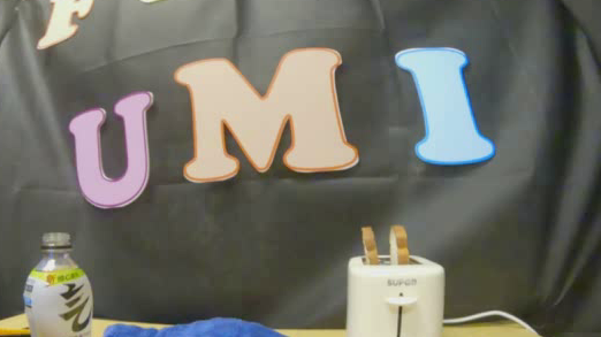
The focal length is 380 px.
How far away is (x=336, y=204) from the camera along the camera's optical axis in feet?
2.466

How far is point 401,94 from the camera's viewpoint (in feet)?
2.544

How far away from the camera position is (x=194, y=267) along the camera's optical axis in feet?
2.528

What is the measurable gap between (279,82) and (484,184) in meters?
0.501

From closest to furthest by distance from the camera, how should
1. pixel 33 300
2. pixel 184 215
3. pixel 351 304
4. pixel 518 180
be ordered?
pixel 33 300 → pixel 351 304 → pixel 518 180 → pixel 184 215

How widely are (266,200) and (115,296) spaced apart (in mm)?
468

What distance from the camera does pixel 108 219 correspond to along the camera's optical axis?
32.72 inches

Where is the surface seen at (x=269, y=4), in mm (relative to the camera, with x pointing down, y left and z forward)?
(-513, 55, 917)

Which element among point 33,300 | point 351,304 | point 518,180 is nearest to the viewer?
point 33,300

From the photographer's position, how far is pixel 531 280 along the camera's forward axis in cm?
60.5

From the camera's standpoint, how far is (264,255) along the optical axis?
75.4 cm

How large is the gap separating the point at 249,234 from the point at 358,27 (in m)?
0.618

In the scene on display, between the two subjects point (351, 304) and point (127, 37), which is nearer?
point (351, 304)

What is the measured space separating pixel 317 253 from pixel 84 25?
1116 mm

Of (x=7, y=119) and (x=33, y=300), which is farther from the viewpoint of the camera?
(x=7, y=119)

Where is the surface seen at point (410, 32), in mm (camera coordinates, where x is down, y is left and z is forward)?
(-375, -268, 805)

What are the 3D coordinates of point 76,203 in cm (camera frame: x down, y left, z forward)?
(7.9, 59.2, 85.4)

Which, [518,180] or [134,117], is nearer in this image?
[518,180]

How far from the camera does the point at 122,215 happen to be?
2.711 ft

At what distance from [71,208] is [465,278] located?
0.970m

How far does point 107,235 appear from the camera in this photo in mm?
820

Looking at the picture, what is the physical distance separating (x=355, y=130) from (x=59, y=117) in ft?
2.748

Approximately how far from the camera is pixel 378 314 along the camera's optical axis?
404mm
